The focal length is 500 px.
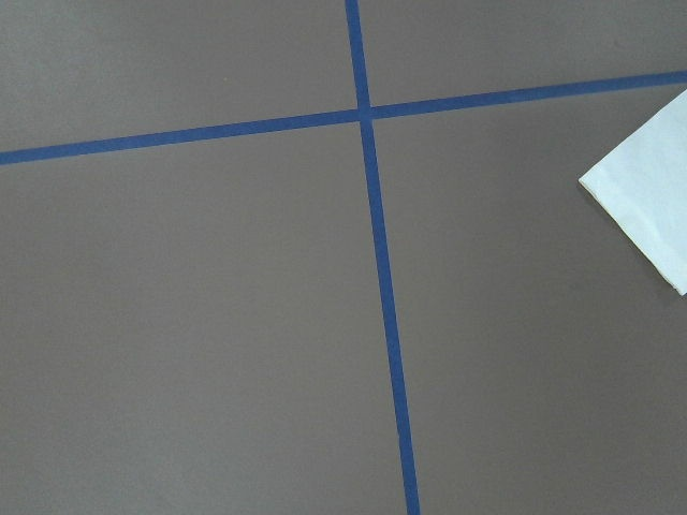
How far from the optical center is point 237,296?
38.9cm

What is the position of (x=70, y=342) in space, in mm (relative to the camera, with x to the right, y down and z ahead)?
(-214, 64, 390)

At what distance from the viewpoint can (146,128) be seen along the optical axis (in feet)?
1.29

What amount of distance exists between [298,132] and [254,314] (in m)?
0.15

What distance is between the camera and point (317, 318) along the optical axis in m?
0.39

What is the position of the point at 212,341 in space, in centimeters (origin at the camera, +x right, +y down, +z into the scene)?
(-10.3, 6.3, 38.9)

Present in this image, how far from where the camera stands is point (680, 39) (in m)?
0.39

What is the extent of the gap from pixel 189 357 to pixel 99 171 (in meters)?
0.16

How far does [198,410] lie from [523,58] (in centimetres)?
37.5

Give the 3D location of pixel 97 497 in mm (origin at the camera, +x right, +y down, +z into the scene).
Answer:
(-192, 185, 388)

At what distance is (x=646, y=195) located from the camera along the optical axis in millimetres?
387

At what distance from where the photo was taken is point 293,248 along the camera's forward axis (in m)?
0.39

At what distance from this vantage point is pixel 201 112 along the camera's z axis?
0.39 metres

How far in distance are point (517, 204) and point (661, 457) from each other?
22.6 centimetres

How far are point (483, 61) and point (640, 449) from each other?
326 mm

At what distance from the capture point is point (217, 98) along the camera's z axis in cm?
39.3

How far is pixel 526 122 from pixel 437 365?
0.663ft

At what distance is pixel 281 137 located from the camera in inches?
15.41
